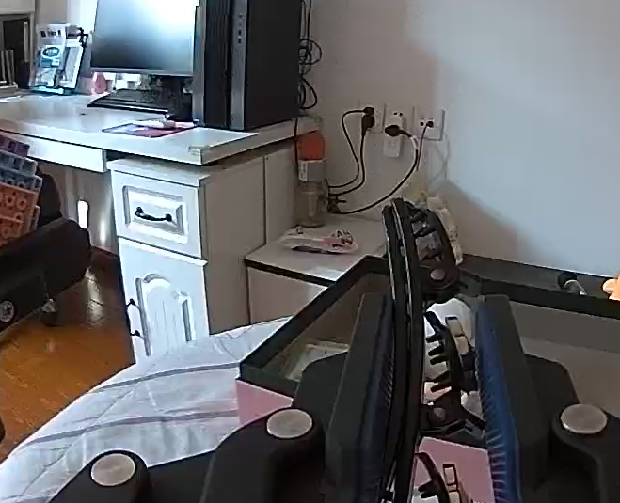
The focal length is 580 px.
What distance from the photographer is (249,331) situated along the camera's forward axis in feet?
1.840

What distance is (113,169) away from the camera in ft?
4.516

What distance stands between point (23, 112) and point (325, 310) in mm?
1598

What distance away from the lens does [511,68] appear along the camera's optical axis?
1.380m

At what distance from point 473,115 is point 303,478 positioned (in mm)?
1509

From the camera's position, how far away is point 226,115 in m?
1.439

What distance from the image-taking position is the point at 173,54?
5.486 feet

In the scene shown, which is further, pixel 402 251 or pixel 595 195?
pixel 595 195

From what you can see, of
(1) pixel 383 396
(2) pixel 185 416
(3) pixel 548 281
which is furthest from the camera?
(3) pixel 548 281

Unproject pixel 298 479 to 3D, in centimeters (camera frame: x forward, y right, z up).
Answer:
(7.3, -0.3, -3.0)

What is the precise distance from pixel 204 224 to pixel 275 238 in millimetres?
303

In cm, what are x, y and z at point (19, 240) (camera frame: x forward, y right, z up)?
(14.1, -7.8, 0.0)

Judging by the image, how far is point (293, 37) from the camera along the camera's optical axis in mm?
1516

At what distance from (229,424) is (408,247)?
1.145ft

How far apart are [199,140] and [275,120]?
288mm

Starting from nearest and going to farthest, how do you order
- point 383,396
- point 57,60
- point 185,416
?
1. point 383,396
2. point 185,416
3. point 57,60

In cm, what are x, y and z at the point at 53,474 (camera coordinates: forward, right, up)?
(35.6, -18.4, -15.7)

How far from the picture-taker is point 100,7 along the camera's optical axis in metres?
1.779

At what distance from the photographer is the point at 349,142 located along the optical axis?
163.6cm

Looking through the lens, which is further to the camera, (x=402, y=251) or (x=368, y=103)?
(x=368, y=103)

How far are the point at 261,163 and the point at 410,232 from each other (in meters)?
1.355

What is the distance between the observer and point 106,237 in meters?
2.388

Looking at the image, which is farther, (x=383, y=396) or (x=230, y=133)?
(x=230, y=133)
